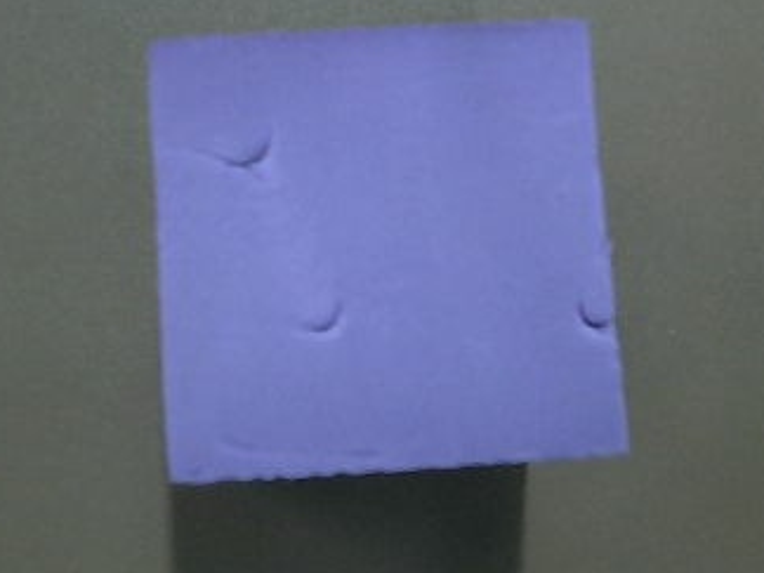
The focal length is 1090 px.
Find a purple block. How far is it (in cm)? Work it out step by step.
Pixel: (383, 244)
Endpoints: (159, 263), (606, 235)
Apparent size = √((606 − 159)² + (263 − 235)²) = 448 px
True size ≈ 6.1 cm
Distance = focal length × true size ÷ apparent size = 1090 × 6.1 ÷ 448 = 14.8 cm
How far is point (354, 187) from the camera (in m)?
0.15
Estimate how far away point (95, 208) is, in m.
0.21
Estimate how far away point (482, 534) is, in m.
0.20
